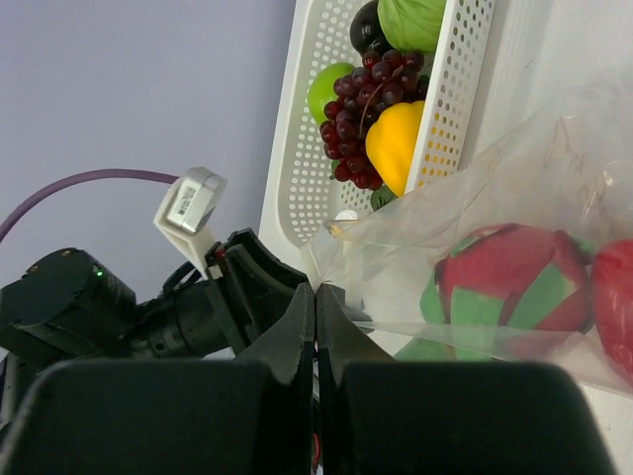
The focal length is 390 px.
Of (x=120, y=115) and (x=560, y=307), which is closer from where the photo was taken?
(x=560, y=307)

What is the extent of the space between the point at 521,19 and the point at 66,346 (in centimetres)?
44.0

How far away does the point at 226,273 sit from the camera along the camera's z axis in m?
0.267

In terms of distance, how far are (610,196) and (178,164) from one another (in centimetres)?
62.2

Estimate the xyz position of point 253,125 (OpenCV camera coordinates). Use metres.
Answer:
(-0.128, -0.223, 0.741)

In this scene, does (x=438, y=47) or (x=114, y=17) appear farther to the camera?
(x=114, y=17)

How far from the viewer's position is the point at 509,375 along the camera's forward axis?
3.4 cm

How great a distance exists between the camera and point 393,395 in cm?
3.2

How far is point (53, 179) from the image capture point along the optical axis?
58.7 cm

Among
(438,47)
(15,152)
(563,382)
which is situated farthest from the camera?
(15,152)

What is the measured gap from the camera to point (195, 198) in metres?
0.258

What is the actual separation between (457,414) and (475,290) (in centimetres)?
26.5

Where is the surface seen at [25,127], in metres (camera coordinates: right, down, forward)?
(-0.426, -0.165, 0.552)

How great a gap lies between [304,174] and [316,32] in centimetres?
17.8

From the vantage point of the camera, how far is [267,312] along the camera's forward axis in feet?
0.887

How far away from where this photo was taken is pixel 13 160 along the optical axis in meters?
0.555

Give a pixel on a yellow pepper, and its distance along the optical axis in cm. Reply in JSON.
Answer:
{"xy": [396, 139], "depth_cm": 36.1}

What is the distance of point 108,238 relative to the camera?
2.132 feet
